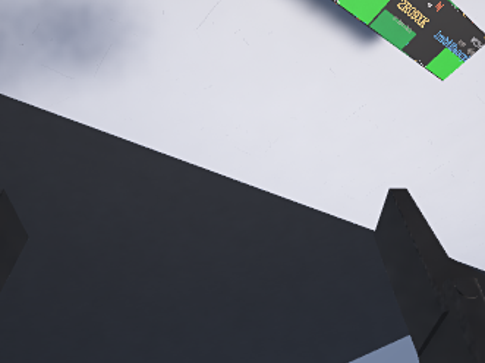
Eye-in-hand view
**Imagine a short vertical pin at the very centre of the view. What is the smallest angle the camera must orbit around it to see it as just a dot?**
Approx. 52°

